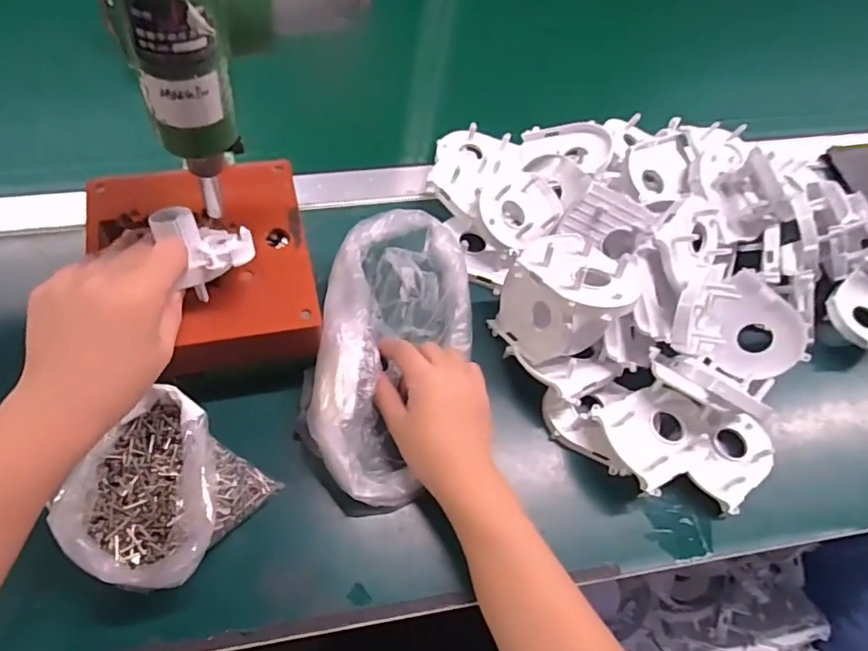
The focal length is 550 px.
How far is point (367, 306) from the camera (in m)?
0.387
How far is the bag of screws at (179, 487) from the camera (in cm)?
35.6
